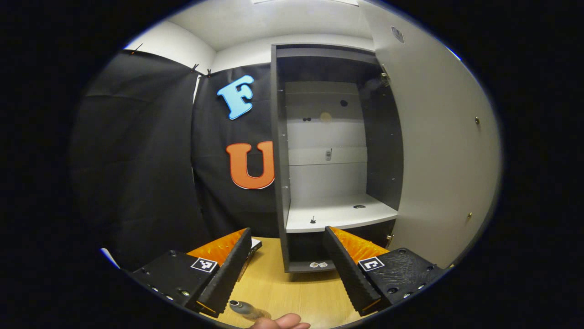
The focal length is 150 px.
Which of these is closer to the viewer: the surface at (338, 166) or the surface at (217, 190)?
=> the surface at (338, 166)
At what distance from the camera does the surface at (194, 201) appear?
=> around 74.7 cm
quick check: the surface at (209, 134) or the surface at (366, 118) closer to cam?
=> the surface at (366, 118)
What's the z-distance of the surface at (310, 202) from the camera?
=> around 57.0 cm
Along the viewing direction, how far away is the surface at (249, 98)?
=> around 79.4 cm
